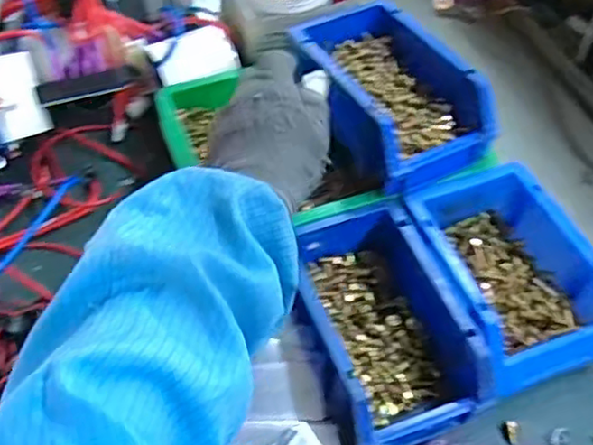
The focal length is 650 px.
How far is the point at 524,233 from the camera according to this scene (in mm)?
539

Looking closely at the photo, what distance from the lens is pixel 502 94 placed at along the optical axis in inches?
28.13

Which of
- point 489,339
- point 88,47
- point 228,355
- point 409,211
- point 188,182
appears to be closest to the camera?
point 228,355

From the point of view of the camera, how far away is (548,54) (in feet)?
2.408

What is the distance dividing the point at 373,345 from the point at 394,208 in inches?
4.09

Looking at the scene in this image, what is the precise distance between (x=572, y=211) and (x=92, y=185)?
17.91 inches

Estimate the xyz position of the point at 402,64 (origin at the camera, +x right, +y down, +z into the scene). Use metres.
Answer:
(0.091, -0.138, 0.577)

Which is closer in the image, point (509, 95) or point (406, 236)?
point (406, 236)

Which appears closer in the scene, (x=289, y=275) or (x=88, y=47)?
(x=289, y=275)

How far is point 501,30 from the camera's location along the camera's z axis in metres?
0.764

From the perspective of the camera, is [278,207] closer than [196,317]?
No

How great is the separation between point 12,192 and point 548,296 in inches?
18.01

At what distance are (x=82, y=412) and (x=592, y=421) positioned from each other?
38.9 cm

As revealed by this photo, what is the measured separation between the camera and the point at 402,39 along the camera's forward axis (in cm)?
56.9

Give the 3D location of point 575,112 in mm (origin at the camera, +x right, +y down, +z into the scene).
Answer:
(286, -114, 701)

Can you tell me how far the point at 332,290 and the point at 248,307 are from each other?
0.188 meters

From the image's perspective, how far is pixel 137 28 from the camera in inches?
24.14

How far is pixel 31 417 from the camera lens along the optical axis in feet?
0.830

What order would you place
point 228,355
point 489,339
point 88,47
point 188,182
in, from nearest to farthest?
1. point 228,355
2. point 188,182
3. point 489,339
4. point 88,47

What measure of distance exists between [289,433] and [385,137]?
0.720 feet

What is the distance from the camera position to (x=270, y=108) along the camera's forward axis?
1.390 feet

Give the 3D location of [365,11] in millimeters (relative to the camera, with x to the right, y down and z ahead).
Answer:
(59, -184, 572)

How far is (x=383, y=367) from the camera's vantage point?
484mm
